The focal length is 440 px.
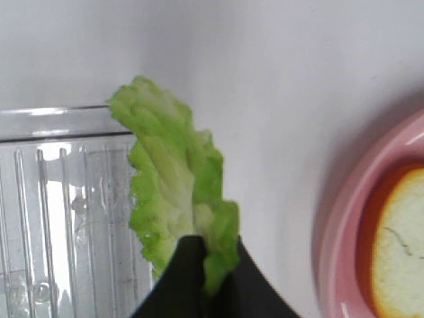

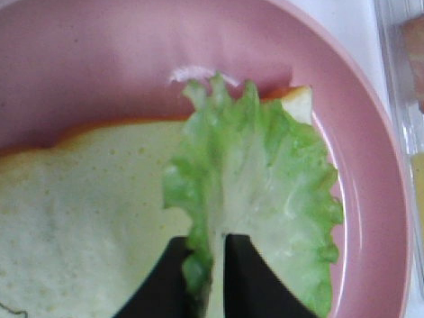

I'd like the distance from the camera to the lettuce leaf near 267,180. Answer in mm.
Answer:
roughly 152mm
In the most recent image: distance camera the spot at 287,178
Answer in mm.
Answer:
roughly 158mm
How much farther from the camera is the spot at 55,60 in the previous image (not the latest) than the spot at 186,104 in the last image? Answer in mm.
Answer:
64mm
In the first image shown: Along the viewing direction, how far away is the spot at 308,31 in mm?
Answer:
roughly 253mm
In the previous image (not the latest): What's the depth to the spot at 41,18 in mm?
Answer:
roughly 222mm
